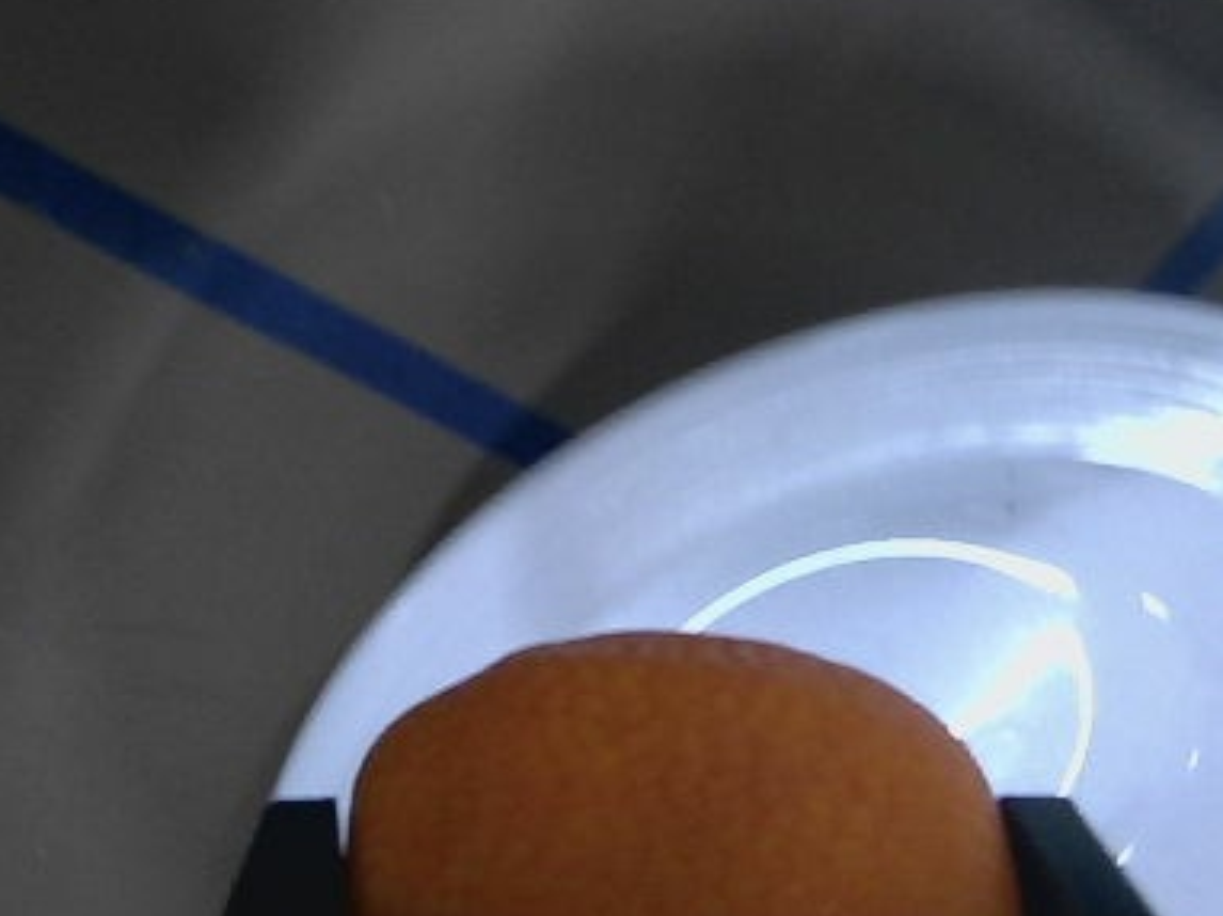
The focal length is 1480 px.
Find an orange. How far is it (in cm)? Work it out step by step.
Location: (667, 866)
Edges: (353, 869), (1010, 869)
Size in the image = 1010 - 353 = 657 px
True size ≈ 6.1 cm
Distance = focal length × true size / size in the image = 1480 × 6.1 / 657 = 13.7 cm
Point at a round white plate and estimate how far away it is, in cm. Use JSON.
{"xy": [1163, 552], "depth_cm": 25.0}
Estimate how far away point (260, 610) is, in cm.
23.4
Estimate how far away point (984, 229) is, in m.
0.226
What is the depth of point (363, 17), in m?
0.198
